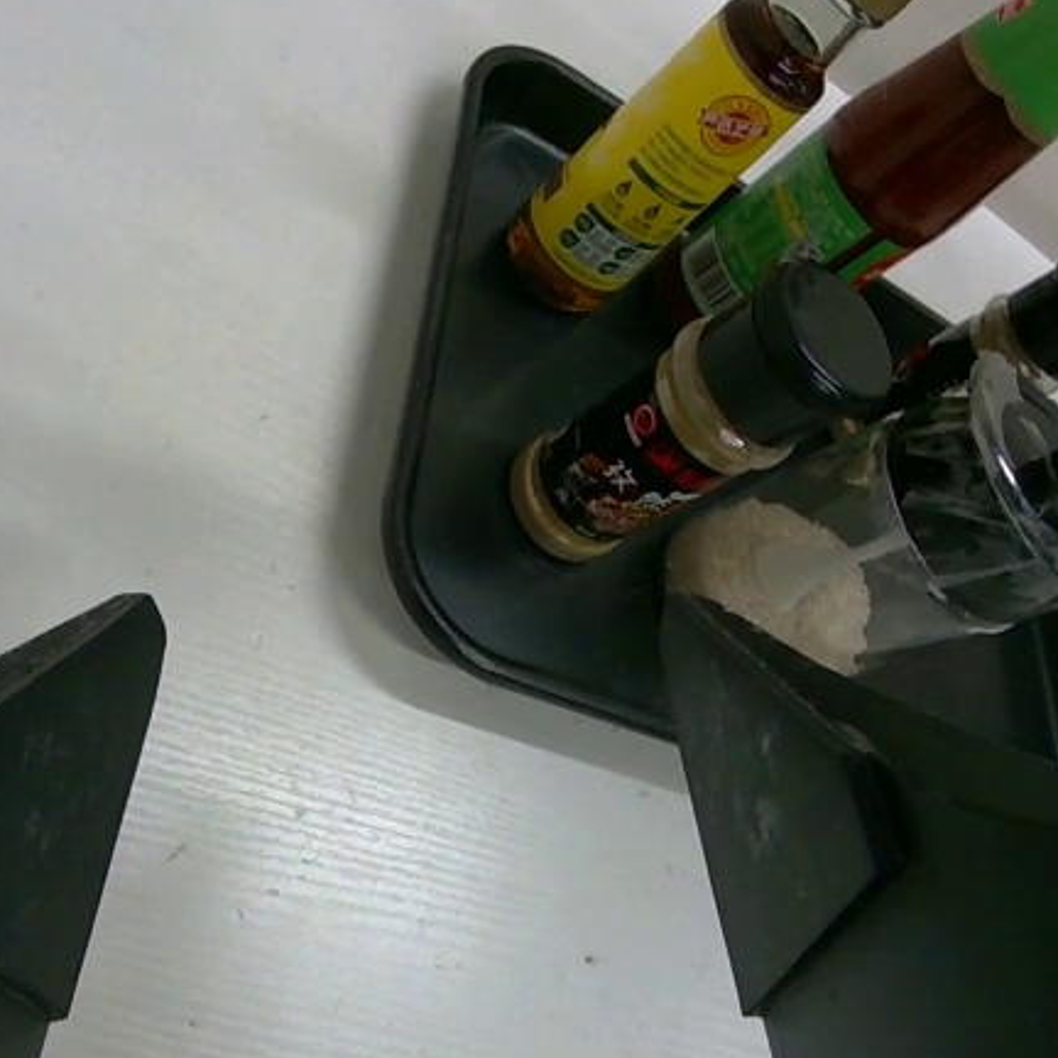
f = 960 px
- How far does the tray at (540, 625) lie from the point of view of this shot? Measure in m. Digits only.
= 0.275
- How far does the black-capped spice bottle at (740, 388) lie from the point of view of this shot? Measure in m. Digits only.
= 0.218
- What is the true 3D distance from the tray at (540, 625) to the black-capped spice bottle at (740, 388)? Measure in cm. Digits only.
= 9.3
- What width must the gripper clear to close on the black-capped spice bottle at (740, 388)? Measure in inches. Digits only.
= 1.3
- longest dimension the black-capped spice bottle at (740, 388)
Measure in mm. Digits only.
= 109
